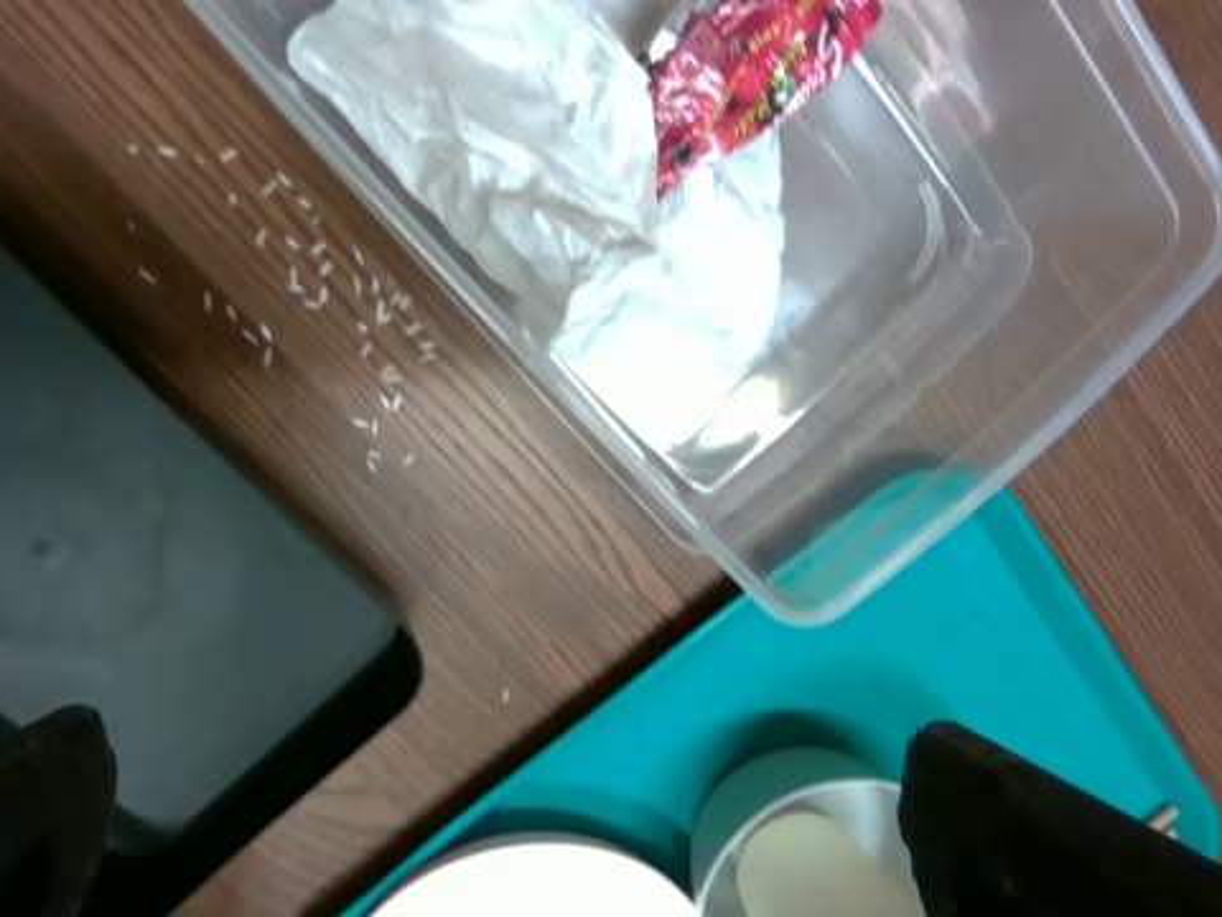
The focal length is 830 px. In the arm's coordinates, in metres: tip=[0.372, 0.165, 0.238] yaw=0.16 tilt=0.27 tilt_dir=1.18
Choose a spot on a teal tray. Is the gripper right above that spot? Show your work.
Teal tray: at (976, 648)
Going straight down, the gripper lands at: (423, 406)
Gap right in the image ≈ 0.259 m
Gap up in the image ≈ -0.118 m
Image right, in the arm's axes = (cos(yaw), sin(yaw)) = (cos(0.16), sin(0.16)) = (0.987, 0.159)
Image up, in the arm's axes = (-sin(yaw), cos(yaw)) = (-0.159, 0.987)
Move = gap right × image right + gap up × image up = 0.259 × (0.987, 0.159) + (-0.118) × (-0.159, 0.987) = (0.274, -0.075) m
Goal = tip + move = (0.372, 0.165) + (0.274, -0.075) = (0.646, 0.090) m
Distance to move = √(0.274² + (-0.075)²) = 0.284 m
Lined up (within 0.02 m)? 0.284 ≥ 0.02, so no
